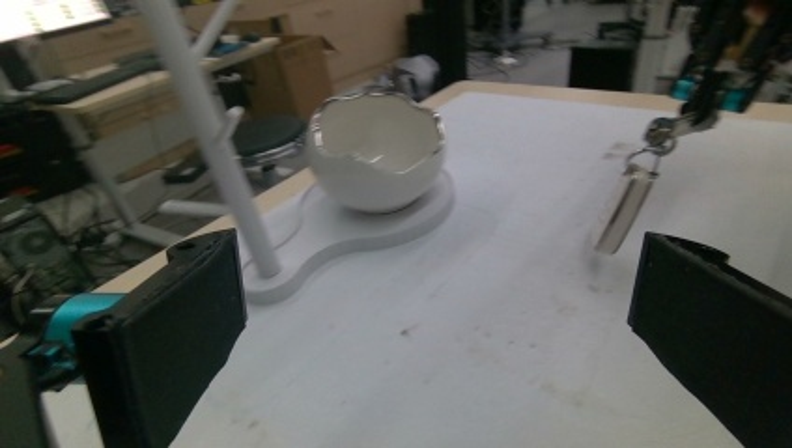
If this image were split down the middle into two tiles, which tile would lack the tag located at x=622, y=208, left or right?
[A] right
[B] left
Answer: [B] left
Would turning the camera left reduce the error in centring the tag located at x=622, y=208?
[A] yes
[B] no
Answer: [B] no
